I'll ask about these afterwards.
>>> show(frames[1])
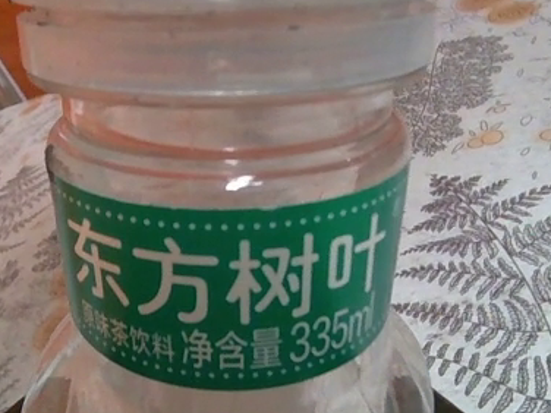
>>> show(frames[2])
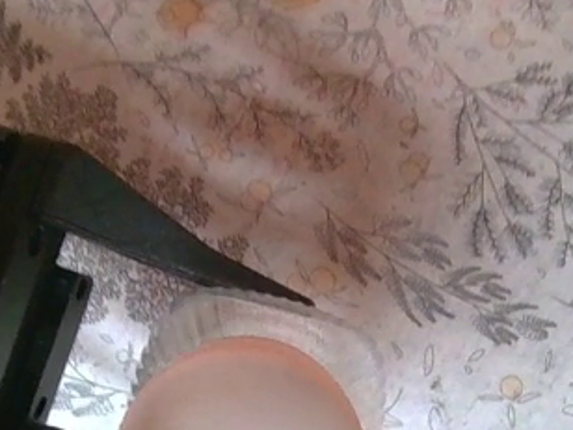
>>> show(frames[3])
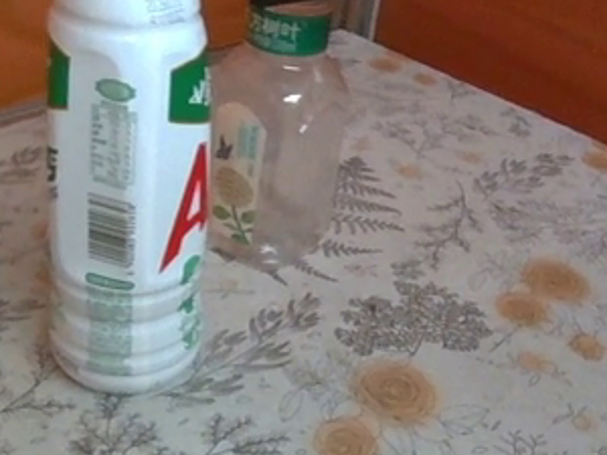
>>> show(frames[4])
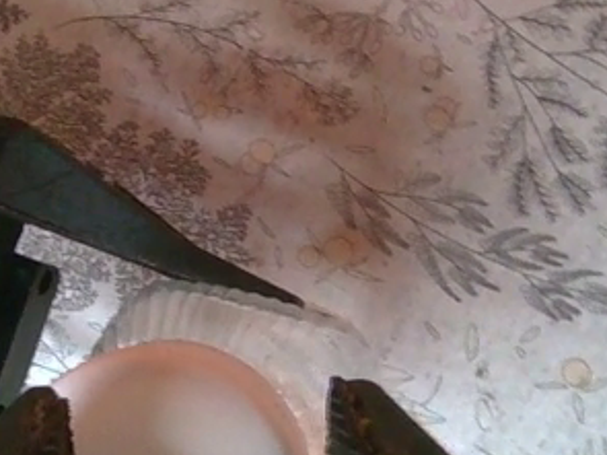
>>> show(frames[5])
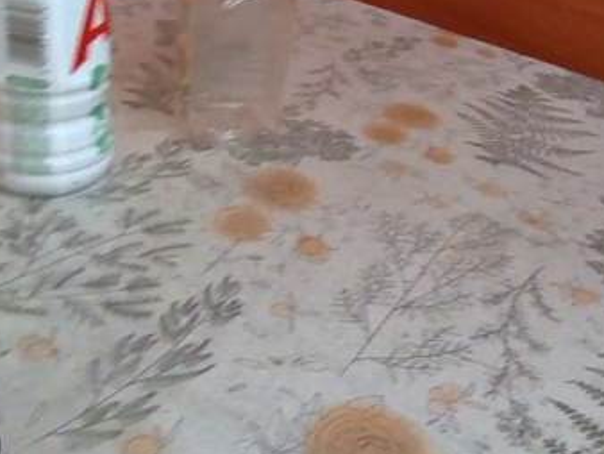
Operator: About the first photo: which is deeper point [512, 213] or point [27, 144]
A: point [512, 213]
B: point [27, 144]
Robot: B: point [27, 144]
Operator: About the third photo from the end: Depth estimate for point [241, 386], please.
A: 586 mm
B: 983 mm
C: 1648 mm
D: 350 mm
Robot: D: 350 mm
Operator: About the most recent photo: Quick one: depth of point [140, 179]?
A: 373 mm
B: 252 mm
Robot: A: 373 mm
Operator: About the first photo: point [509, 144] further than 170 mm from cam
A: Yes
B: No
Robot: A: Yes
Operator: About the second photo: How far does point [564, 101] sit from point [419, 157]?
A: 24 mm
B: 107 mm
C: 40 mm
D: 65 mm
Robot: D: 65 mm
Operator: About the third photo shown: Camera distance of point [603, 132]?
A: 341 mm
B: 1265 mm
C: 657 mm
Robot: C: 657 mm
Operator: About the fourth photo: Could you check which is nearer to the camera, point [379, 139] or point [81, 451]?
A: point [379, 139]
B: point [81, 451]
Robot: B: point [81, 451]
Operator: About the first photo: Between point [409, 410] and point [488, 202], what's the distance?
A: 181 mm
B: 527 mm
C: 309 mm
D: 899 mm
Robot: A: 181 mm
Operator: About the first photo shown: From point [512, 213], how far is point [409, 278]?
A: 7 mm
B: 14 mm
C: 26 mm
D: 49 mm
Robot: D: 49 mm
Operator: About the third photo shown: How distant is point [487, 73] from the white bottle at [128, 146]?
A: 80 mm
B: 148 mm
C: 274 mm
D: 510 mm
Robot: D: 510 mm
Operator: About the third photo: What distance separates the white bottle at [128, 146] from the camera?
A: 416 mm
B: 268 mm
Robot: B: 268 mm
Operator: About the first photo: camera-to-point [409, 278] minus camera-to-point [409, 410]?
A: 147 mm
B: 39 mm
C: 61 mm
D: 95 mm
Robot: A: 147 mm
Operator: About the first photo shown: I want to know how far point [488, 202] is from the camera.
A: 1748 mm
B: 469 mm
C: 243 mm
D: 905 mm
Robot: C: 243 mm
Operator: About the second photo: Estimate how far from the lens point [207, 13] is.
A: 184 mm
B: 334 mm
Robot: B: 334 mm
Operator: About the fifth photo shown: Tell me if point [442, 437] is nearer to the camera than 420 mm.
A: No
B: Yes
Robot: B: Yes
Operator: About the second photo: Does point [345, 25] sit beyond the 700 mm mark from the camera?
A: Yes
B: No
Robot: B: No
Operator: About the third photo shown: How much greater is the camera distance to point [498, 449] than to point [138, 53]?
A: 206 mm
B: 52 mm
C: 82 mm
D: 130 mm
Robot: C: 82 mm
